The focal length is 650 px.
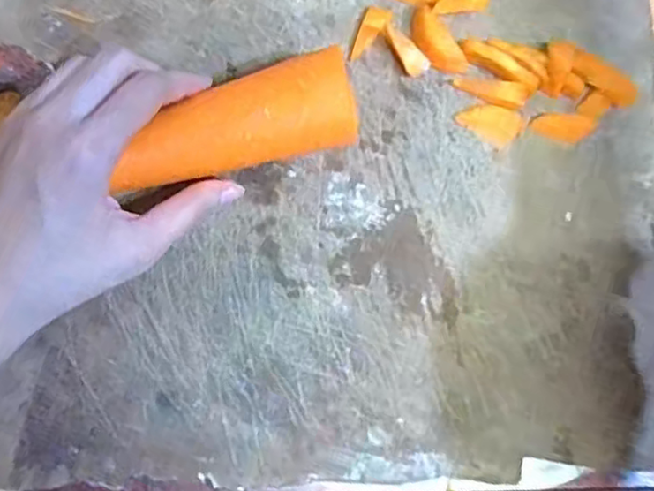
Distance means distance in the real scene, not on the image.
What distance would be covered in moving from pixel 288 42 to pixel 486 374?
0.178 metres

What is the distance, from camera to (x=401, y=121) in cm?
31.7

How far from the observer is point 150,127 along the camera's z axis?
0.885ft

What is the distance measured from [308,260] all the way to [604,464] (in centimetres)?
14.3

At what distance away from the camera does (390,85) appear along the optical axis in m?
0.319

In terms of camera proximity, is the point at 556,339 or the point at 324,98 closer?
the point at 324,98

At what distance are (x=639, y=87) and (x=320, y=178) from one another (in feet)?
0.506

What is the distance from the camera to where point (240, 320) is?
291 millimetres

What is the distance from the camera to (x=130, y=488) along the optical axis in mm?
273

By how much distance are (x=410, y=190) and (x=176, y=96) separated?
0.116 metres

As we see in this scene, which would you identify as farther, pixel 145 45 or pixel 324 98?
pixel 145 45

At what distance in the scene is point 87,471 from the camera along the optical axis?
272 mm

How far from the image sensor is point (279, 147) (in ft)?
0.907

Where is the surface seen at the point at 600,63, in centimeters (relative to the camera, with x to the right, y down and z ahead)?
(12.6, -8.7, 32.4)

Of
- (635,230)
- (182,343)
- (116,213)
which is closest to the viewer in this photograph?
(116,213)

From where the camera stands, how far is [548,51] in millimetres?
315

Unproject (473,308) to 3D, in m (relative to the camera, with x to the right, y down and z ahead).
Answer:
(0.061, 0.026, 0.303)

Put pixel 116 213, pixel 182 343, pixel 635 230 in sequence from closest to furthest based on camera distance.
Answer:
pixel 116 213 < pixel 182 343 < pixel 635 230

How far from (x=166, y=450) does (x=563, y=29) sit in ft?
0.883

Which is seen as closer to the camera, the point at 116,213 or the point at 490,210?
the point at 116,213

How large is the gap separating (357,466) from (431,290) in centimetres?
8.0

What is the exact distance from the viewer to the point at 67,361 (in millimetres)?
279

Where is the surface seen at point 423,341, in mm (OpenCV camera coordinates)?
(39, 40, 298)
